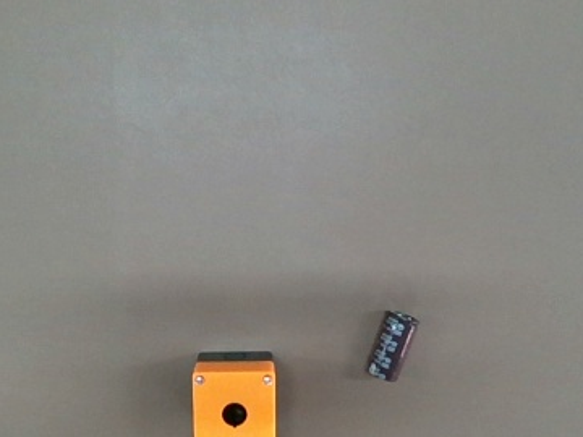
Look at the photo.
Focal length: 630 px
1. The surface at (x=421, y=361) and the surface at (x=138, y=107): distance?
As the crow flies, the surface at (x=421, y=361) to the surface at (x=138, y=107) is 35.4 cm.
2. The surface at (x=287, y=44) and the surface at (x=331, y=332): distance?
As the crow flies, the surface at (x=287, y=44) to the surface at (x=331, y=332) is 26.4 cm.
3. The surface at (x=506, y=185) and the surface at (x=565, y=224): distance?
As the crow flies, the surface at (x=506, y=185) to the surface at (x=565, y=224) is 6.9 cm.
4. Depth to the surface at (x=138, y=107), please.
The surface at (x=138, y=107) appears at a camera distance of 56.0 cm.
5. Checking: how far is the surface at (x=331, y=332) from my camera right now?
In this image, the depth of the surface at (x=331, y=332) is roughly 59.1 cm.
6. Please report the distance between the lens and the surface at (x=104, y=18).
The camera is separated from the surface at (x=104, y=18) by 55.2 cm.
